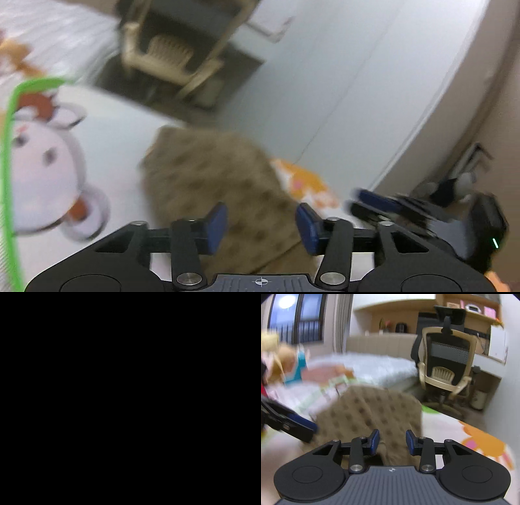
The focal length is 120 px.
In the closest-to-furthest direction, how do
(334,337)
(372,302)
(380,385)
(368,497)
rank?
(368,497) < (380,385) < (372,302) < (334,337)

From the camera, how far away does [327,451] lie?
0.077m

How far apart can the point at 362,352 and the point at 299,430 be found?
69.69 inches

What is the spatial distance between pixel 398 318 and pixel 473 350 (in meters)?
1.545

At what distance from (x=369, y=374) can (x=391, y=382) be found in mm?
150

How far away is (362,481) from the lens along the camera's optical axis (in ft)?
0.146

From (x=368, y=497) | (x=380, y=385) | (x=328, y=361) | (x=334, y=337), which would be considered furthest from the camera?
(x=334, y=337)

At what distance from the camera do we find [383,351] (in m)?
1.489

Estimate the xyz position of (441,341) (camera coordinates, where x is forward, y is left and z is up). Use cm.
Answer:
(81.3, -38.8, 49.9)

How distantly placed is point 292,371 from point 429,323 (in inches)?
68.98

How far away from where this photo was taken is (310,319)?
1620mm

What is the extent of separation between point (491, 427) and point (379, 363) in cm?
128.5

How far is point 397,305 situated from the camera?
1347 mm

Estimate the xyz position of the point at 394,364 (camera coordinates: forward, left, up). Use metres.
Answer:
(1.027, -0.018, 0.347)

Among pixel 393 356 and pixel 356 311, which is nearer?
pixel 393 356

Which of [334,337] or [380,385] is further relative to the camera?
[334,337]

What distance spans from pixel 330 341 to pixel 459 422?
287.7cm

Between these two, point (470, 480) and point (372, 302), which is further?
point (372, 302)

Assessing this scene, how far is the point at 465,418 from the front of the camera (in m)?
1.276

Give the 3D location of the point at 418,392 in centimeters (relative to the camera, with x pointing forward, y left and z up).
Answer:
(123.5, -27.5, 12.9)

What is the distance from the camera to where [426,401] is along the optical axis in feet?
4.402

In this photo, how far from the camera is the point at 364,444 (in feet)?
0.320

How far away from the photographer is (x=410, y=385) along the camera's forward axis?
3.429 feet
